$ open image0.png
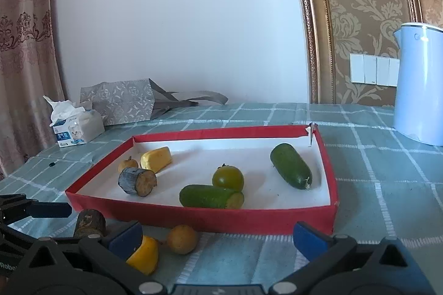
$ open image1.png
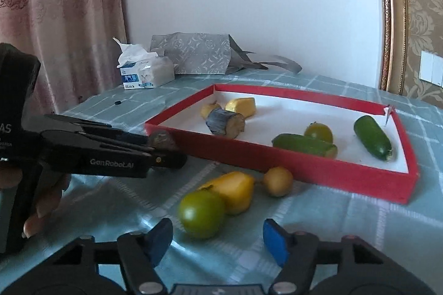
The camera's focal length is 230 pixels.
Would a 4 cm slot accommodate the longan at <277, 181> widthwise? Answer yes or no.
Yes.
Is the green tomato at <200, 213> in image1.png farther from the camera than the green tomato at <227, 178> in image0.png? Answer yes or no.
No.
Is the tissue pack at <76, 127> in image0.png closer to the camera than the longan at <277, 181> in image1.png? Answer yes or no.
No.
